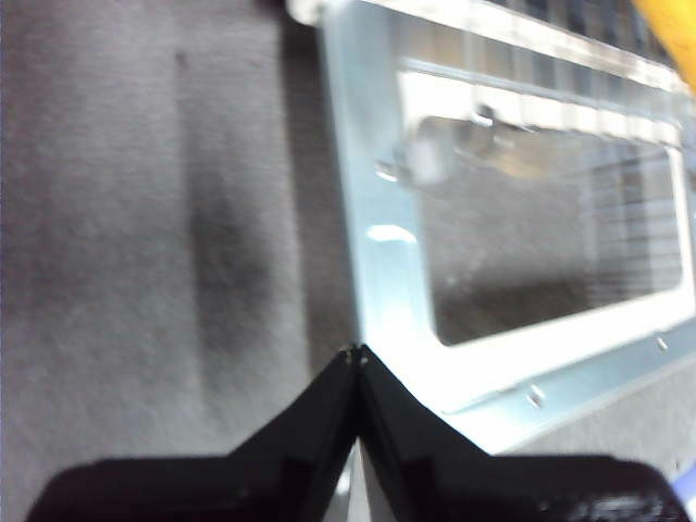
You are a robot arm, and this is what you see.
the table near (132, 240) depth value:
16.5 cm
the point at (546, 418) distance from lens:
20.9 cm
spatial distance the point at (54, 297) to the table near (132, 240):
2.8 cm
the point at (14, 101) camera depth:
14.9 cm
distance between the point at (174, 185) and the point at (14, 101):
5.1 cm
